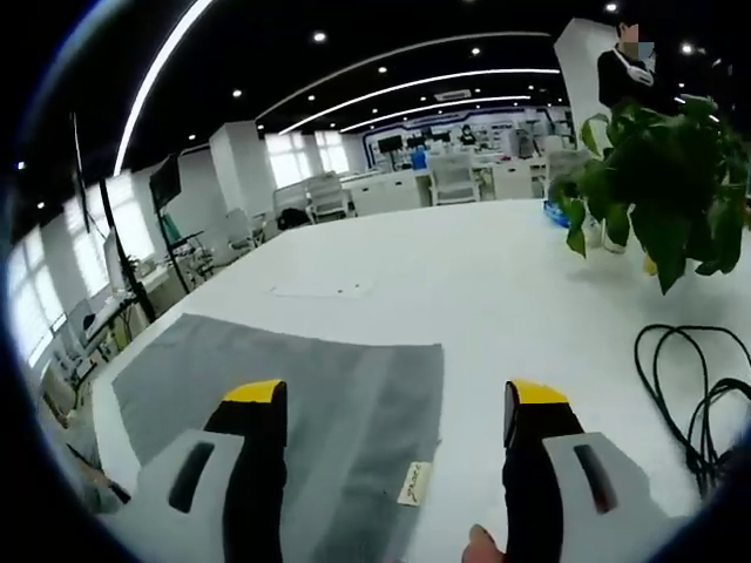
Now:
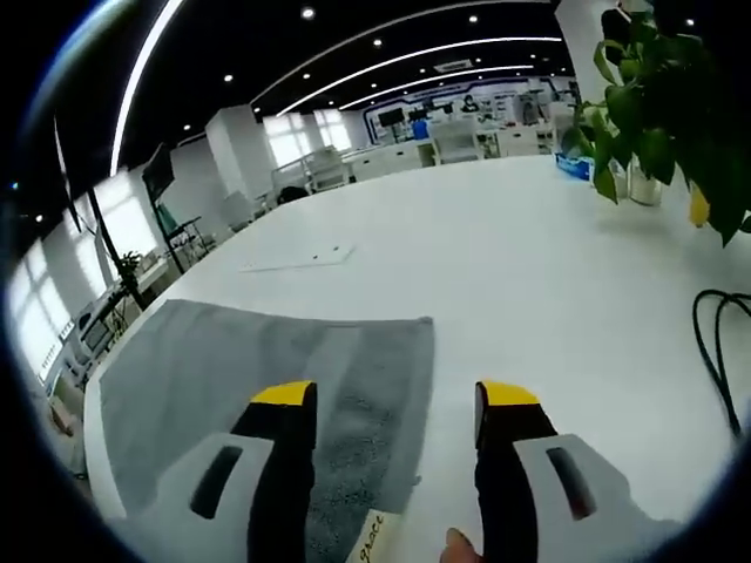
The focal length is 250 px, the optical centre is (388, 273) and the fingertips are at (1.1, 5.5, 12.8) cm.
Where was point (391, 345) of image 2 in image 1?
[411, 363]
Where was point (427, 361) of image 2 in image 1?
[439, 374]
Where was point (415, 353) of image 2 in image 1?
[430, 369]
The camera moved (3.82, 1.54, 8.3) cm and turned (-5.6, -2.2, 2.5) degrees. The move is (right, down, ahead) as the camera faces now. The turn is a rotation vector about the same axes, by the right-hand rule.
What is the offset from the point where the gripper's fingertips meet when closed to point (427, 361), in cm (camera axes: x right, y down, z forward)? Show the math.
In image 1: (439, 374)
Lens distortion: too large to triangulate
Estimated depth ≈ 16.4 cm
Right of the camera ≈ 2.7 cm
Down from the camera ≈ 6.1 cm
Offset = (right, down, depth) - fingertips = (2.7, 6.1, 16.4) - (1.1, 5.5, 12.8) = (1.6, 0.6, 3.6) cm
Would the fingertips close on that exact spot? no
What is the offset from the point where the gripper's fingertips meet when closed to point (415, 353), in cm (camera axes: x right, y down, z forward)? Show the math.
In image 1: (430, 369)
Lens distortion: too large to triangulate
Estimated depth ≈ 17.3 cm
Right of the camera ≈ 2.0 cm
Down from the camera ≈ 5.8 cm
Offset = (right, down, depth) - fingertips = (2.0, 5.8, 17.3) - (1.1, 5.5, 12.8) = (0.9, 0.3, 4.5) cm
Would the fingertips close on that exact spot? no
